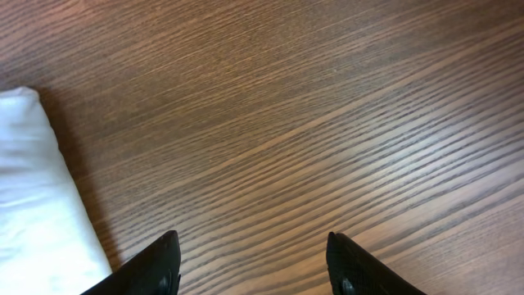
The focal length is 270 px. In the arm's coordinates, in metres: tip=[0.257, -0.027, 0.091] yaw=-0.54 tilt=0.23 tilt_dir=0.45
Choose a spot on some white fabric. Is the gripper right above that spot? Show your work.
White fabric: pixel (53, 260)
Spot straight below the gripper: (241, 161)
Gap right in the image ≈ -0.129 m
Gap up in the image ≈ -0.062 m
Image right, in the arm's axes = (cos(yaw), sin(yaw)) = (cos(-0.54), sin(-0.54)) = (0.858, -0.514)
Image up, in the arm's axes = (-sin(yaw), cos(yaw)) = (0.514, 0.858)
Move = gap right · image right + gap up · image up = -0.129 · (0.858, -0.514) + (-0.062) · (0.514, 0.858) = (-0.143, 0.013) m
Target = tip + move = (0.257, -0.027) + (-0.143, 0.013) = (0.114, -0.014) m
Length of the move = √((-0.143)² + 0.013²) = 0.144 m
Lined up (within 0.02 m)? 0.144 ≥ 0.02, so no
